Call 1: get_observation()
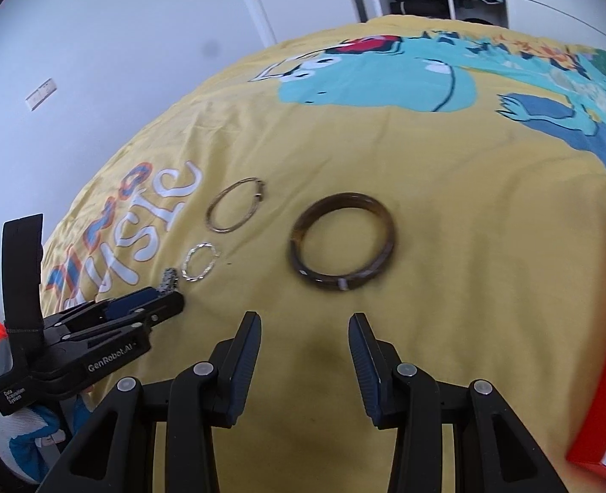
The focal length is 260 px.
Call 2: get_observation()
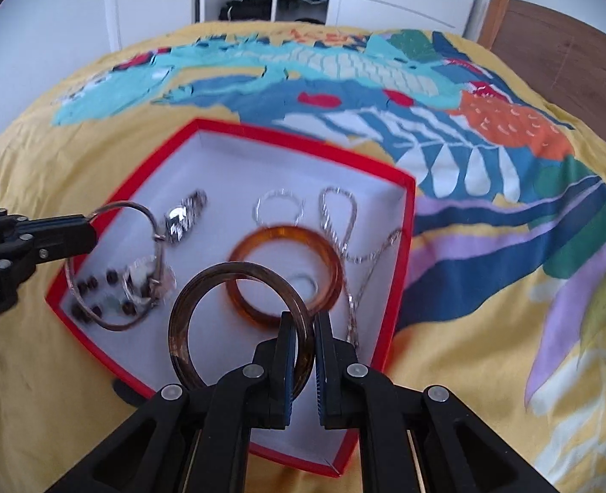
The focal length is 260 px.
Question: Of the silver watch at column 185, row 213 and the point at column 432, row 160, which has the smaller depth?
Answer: The silver watch at column 185, row 213.

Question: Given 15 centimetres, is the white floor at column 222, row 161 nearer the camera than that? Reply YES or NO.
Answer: NO.

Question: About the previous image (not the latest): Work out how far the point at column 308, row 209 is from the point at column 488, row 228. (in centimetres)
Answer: ~13.3 centimetres.

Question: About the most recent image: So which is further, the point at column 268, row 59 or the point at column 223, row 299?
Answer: The point at column 268, row 59.

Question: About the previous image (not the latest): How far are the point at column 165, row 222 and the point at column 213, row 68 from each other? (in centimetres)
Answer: ~182.8 centimetres.

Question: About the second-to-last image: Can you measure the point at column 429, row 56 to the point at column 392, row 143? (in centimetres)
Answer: ~32.4 centimetres.

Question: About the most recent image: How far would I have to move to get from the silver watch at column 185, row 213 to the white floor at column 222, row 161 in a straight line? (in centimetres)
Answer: ~7.1 centimetres.

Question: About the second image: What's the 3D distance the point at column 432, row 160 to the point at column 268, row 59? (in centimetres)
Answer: ~39.2 centimetres.

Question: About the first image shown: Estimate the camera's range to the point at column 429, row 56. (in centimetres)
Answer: ~35.0 centimetres.

